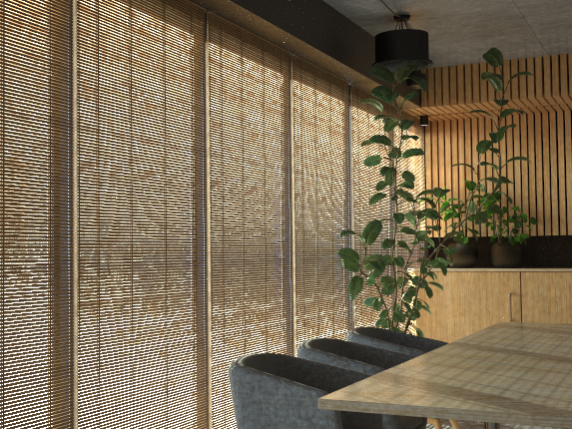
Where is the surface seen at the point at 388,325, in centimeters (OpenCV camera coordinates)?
(97, 106, 856)

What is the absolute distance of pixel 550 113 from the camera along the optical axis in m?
10.6

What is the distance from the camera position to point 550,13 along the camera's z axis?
25.6ft

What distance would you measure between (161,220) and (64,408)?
1307 mm

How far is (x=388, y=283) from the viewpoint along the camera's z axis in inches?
326

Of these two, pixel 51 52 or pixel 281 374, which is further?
pixel 281 374

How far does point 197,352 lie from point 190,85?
5.55ft

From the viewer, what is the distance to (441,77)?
9954 mm

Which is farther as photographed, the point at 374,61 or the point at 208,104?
the point at 374,61

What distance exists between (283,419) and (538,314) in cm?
642

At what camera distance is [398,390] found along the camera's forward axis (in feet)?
11.5

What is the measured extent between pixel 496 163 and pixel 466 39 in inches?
97.7

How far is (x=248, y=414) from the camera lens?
425 cm

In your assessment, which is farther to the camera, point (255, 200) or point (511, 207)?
point (511, 207)

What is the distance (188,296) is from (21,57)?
2.19 meters

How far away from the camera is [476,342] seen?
5.35m

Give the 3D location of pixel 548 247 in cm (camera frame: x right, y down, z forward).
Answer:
(306, 39, 1072)

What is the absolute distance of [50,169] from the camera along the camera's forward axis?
13.9 feet

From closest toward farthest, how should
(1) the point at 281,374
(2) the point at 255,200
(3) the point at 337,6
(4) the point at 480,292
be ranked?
(1) the point at 281,374 → (2) the point at 255,200 → (3) the point at 337,6 → (4) the point at 480,292

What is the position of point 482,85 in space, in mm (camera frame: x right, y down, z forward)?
(2096, -1387, 9743)

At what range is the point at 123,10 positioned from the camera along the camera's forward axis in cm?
488

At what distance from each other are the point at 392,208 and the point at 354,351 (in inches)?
171

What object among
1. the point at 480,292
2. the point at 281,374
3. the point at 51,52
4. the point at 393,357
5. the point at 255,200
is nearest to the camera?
the point at 51,52
